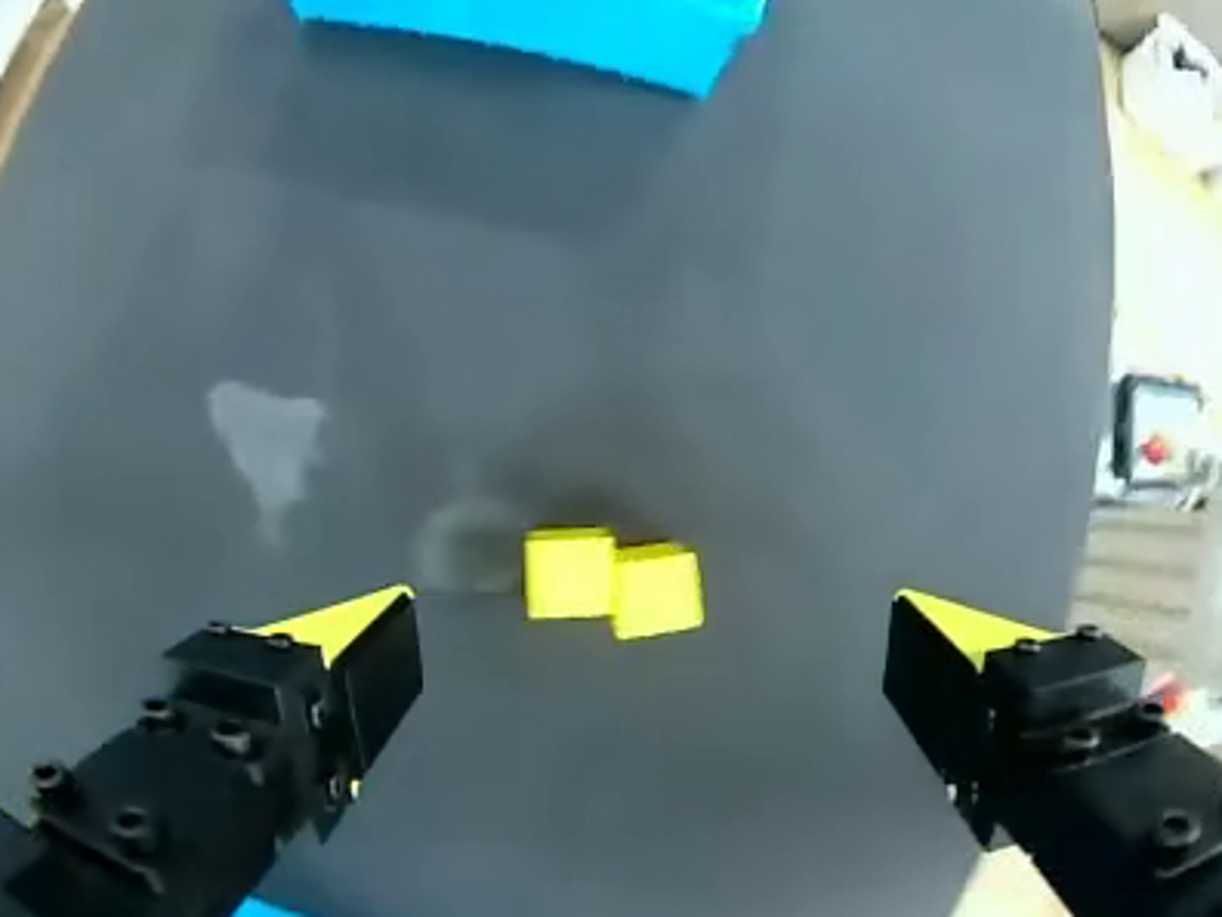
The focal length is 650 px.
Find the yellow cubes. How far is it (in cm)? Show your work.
Location: (569, 572)
Edge pixels: (523, 574), (612, 574)
Size in the image = 612 - 523 = 89 px
Physical size ≈ 3.3 cm
Depth = focal length · physical size / size in the image = 650 · 3.3 / 89 = 24.1 cm
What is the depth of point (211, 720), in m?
0.06
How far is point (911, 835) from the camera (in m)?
0.27
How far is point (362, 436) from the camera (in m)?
0.25
